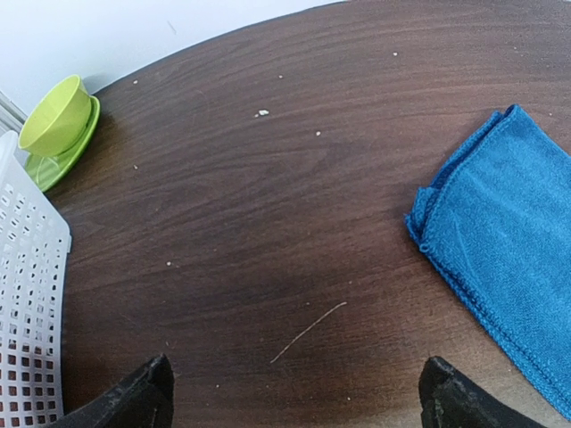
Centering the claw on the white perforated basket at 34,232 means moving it 0.206m to the left and 0.007m up.
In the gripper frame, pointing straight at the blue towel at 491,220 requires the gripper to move up.
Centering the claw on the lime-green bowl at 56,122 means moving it 0.257m to the left and 0.086m up.
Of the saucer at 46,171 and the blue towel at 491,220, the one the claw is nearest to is the blue towel.
